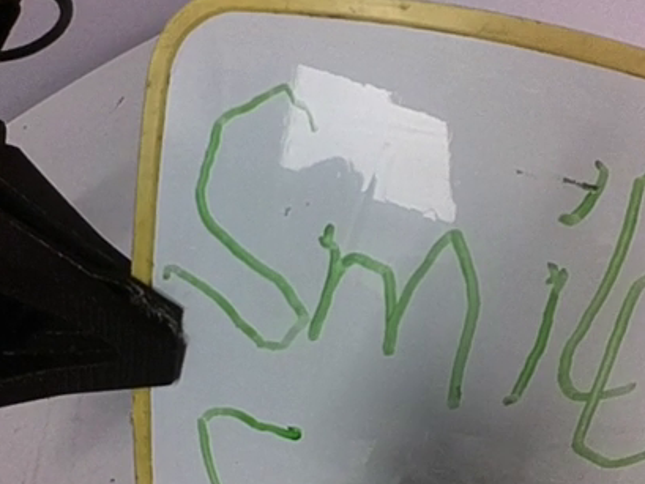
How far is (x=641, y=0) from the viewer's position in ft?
1.21

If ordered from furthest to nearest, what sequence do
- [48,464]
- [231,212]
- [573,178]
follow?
[48,464], [231,212], [573,178]

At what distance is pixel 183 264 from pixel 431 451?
7.2cm

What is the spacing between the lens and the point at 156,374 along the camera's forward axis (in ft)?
0.42

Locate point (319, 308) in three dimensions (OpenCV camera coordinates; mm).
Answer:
(-1, 14, 117)

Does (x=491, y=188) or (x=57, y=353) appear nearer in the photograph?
(x=491, y=188)

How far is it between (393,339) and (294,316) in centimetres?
2.2

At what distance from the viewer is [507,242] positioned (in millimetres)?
102

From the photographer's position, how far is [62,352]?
0.13m

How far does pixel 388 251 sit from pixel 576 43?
5.6 cm

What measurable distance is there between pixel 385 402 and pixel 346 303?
0.02 meters

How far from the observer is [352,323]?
0.378ft

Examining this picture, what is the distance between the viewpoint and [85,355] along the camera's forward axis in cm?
12.8

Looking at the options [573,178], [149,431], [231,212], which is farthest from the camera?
[149,431]

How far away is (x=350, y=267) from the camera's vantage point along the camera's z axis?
11.3 centimetres

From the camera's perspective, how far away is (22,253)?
4.43 inches

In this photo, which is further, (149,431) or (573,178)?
(149,431)

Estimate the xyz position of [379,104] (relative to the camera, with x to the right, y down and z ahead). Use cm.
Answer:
(1.1, -2.7, 10.4)

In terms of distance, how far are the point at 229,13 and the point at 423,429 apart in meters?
0.10

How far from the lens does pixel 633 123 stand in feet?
0.29

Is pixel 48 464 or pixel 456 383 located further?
pixel 48 464

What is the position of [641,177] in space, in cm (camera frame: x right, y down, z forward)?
(6.1, -1.3, 9.1)
